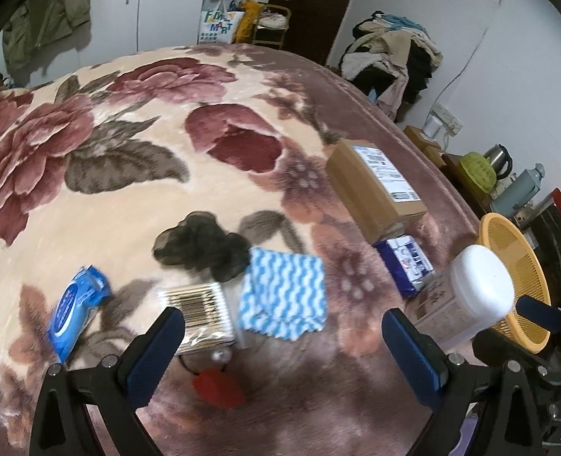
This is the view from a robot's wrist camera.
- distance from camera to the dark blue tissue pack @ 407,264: 321 millimetres
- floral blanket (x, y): 125,147
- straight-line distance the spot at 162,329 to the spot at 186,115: 490 millimetres
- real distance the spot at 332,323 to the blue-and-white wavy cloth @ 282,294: 74 millimetres
